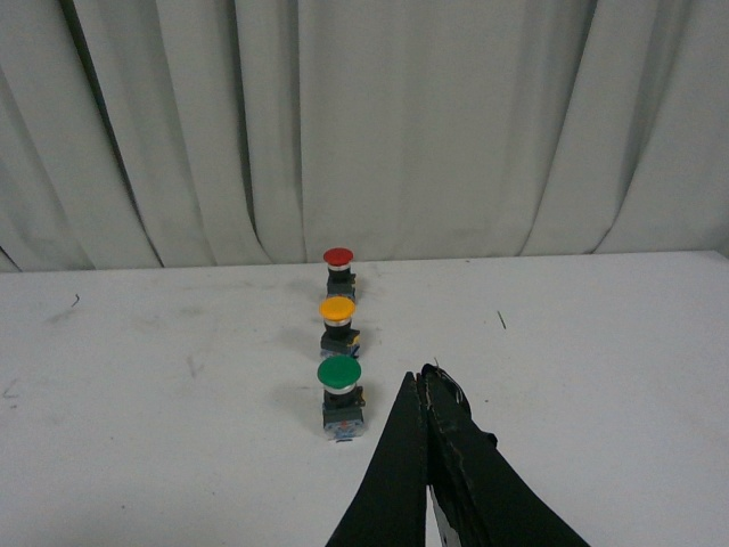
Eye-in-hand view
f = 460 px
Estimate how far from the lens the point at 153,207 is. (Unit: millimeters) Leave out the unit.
635

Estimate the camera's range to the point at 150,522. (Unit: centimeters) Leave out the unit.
36.1

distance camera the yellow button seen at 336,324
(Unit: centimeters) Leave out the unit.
47.8

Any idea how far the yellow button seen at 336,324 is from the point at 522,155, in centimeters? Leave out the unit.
34.2

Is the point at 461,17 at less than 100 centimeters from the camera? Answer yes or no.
yes

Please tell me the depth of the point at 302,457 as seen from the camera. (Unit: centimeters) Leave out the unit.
40.7

